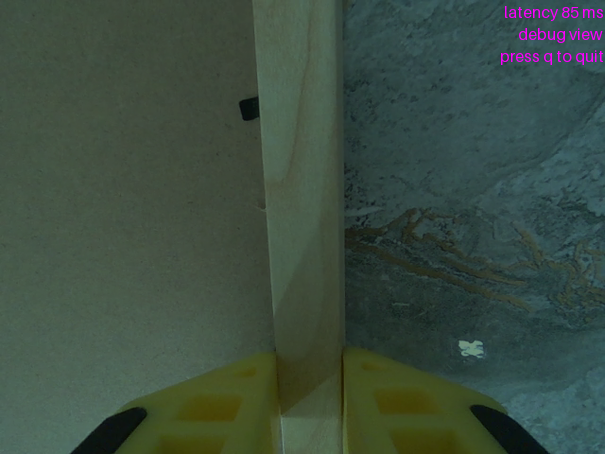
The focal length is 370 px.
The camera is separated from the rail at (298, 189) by 7.7 cm.
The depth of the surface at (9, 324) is 12.0 cm.
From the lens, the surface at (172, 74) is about 8.8 cm away.
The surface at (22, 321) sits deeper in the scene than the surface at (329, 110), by 4.6 cm.
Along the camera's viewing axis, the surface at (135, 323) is 11.0 cm out.
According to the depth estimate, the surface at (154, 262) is 10.3 cm from the camera.
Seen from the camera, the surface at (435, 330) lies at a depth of 9.3 cm.
